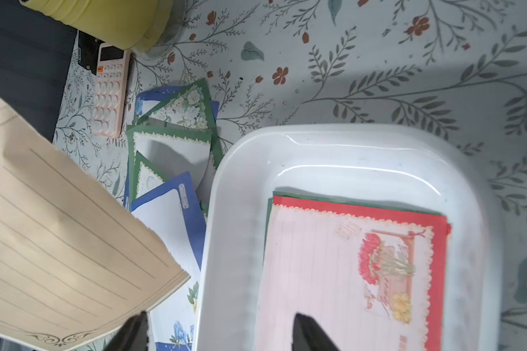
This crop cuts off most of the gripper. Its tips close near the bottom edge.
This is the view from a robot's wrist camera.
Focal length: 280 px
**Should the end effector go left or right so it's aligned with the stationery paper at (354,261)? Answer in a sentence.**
To reach the stationery paper at (354,261), the hand has to go right.

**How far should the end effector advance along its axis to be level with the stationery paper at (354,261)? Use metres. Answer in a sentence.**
Along where the gripper points, the separation between its tips and the stationery paper at (354,261) is 0.095 metres.

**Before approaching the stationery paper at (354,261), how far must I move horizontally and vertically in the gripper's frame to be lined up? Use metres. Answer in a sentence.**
To line the gripper up with the stationery paper at (354,261) in its own frame, it should move 0.095 metres to the right and 0.060 metres down.

